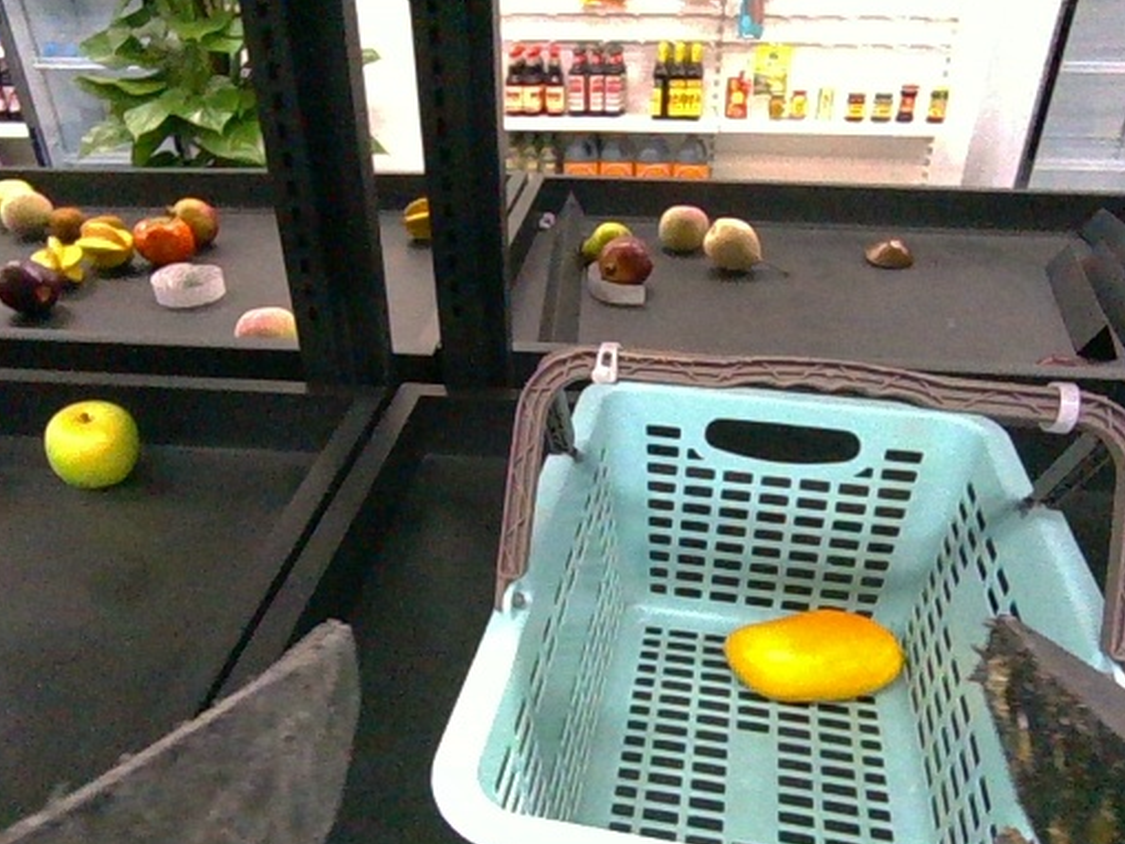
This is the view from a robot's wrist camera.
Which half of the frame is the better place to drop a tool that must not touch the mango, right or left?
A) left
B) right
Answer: A
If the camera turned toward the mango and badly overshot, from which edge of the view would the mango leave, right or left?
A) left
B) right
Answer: A
